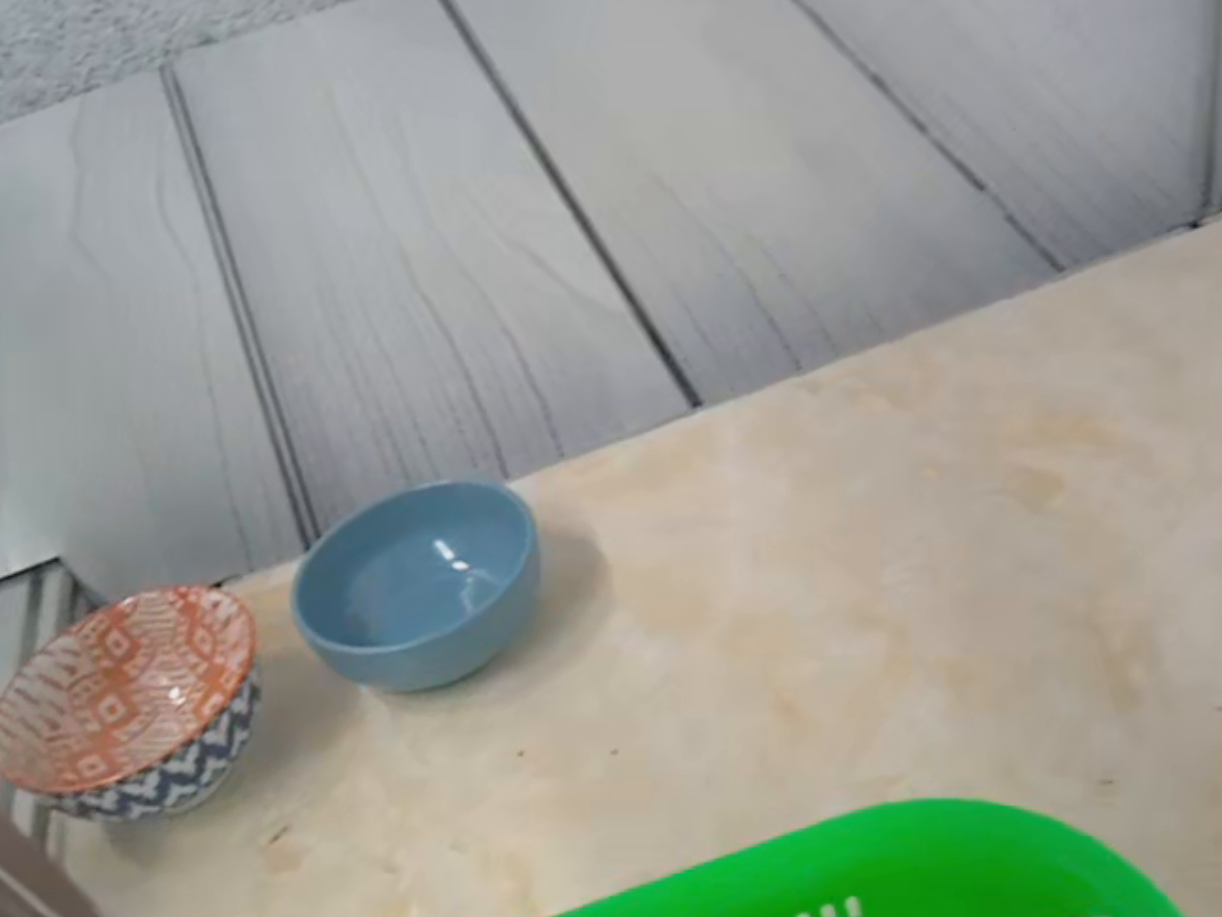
Operator: Turned upside down by a half turn, would the image show the orange-red patterned bowl at pixel (119, 725) in its right half?
Robot: yes
Operator: Is a small rightward camera yaw a good way to centre the blue bowl at pixel (421, 583)?
Robot: no
Operator: Hit the green basket at pixel (911, 882) sideways toward the farthest side edge of the frame. Which way is that, left or right?
Robot: left
